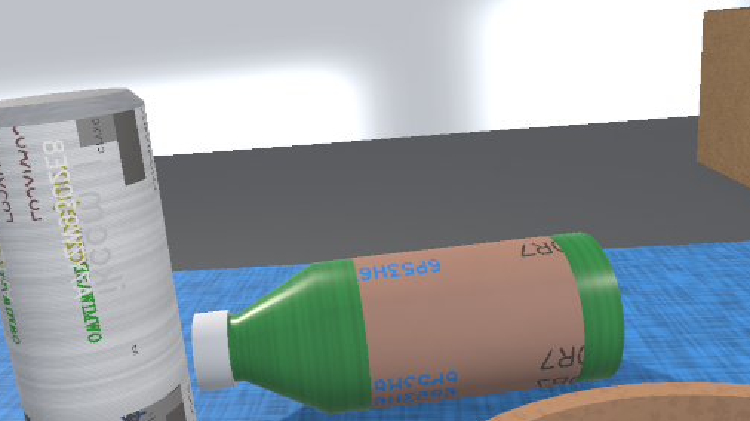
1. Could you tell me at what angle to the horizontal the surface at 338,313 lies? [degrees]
50°
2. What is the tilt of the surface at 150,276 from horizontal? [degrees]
90°
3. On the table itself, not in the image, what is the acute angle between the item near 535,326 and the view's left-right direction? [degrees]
8°
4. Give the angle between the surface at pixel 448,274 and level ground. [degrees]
30°
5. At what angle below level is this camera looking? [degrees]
15°
